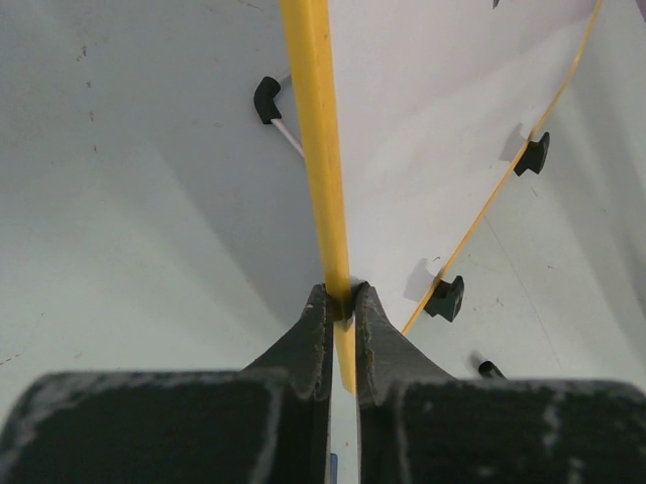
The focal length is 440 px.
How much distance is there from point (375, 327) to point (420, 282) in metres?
0.126

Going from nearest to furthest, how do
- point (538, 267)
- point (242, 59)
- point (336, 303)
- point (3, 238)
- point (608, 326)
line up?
point (336, 303), point (3, 238), point (242, 59), point (538, 267), point (608, 326)

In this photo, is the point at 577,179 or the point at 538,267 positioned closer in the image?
the point at 538,267

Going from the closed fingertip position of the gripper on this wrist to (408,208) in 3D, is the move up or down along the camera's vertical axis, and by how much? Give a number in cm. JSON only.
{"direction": "up", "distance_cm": 3.2}

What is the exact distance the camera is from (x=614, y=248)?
38.9cm

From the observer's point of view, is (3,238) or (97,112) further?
(97,112)

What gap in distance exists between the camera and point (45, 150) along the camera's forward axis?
0.631 ft

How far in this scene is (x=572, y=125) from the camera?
390 millimetres

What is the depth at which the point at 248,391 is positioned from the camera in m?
0.034

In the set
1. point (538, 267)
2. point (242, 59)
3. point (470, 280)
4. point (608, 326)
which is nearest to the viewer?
point (242, 59)

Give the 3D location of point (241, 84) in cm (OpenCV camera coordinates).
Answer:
(-4.4, -8.6, 24.1)

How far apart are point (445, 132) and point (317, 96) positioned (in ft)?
0.299

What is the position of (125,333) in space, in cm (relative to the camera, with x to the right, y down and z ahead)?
(-8.5, 4.0, 19.4)

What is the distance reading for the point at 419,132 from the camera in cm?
13.8

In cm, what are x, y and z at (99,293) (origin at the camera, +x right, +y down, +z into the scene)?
(-9.5, 2.2, 19.2)

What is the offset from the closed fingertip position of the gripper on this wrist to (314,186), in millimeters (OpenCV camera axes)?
(-11, -32, -48)

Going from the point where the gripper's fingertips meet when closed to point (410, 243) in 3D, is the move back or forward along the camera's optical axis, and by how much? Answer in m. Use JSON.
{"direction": "forward", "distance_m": 0.030}

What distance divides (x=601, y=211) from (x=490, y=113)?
0.874ft

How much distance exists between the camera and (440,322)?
0.276 metres

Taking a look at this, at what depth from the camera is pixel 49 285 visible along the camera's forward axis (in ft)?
0.606

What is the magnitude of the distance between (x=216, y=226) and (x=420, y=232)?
101 millimetres

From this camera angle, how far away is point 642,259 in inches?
16.13

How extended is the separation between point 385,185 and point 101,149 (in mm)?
141

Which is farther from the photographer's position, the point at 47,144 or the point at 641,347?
the point at 641,347

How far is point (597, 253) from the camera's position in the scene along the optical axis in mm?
373

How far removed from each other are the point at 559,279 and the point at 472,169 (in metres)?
0.185

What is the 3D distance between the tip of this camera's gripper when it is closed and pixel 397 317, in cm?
7.1
